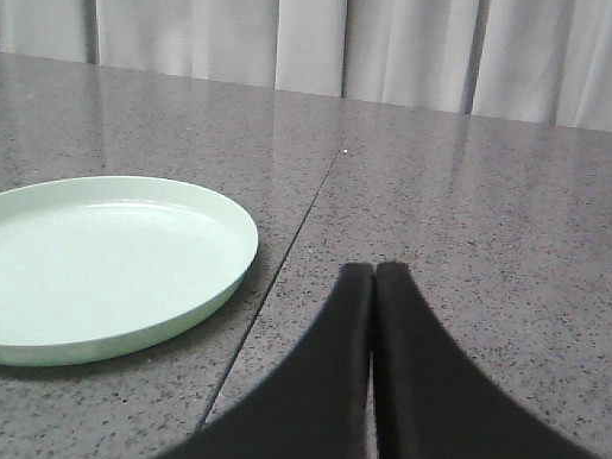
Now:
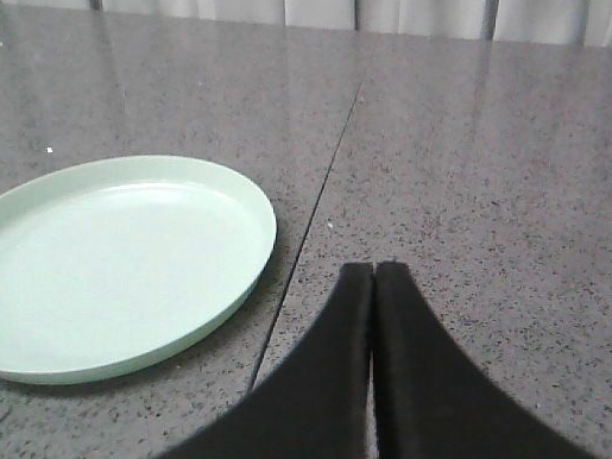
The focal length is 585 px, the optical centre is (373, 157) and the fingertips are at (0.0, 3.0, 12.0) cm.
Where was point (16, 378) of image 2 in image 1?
out of view
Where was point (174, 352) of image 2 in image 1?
[145, 345]
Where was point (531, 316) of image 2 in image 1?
[506, 338]
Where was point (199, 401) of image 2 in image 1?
[168, 391]
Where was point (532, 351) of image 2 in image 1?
[507, 367]
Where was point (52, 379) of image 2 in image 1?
[16, 358]
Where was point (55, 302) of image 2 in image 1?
[26, 295]
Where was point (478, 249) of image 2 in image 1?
[454, 279]
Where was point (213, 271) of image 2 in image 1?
[190, 280]
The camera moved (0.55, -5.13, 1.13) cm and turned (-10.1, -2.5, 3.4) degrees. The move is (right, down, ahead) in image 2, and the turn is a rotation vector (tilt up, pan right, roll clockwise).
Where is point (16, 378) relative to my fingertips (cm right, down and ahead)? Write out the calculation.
Same point in image 1: out of view, so can't triangulate
Depth by eye ≈ 26.7 cm
Right of the camera ≈ -16.1 cm
Down from the camera ≈ 10.0 cm
From the fingertips = (right, down, depth) - fingertips = (-16.1, 10.0, 26.7) - (0.0, 3.0, 12.0) = (-16.1, 7.0, 14.7) cm
Between the fingers? no
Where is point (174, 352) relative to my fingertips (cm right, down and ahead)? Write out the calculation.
Same point in image 1: (145, 345)
Lens distortion: small
Without the rotation = (145, 345) rotated by (10.1, 2.5, -3.4) degrees = (190, 246)
Disparity in y = 246 - 352 = -106 px
Pixels from centre = 246 - 157 = 89 px
Depth = (focal length × move down - pixels from centre × move ahead) / disparity = (585 × (-5.13) - 89 × 1.13) / (-106) = (-3001.05 - 100.57) / (-106) = -3101.62 / (-106) = 29.3 cm
Right of the camera = (x - centre x) × depth / focal length = (174 - 373) × 29.3 / 585 = -10.0 cm
Down from the camera = (y - centre y) × depth / focal length = (352 - 157) × 29.3 / 585 = 9.8 cm
From the fingertips = (right, down, depth) - fingertips = (-10.0, 9.8, 29.3) - (0.0, 3.0, 12.0) = (-10.0, 6.8, 17.3) cm
Between the fingers? no
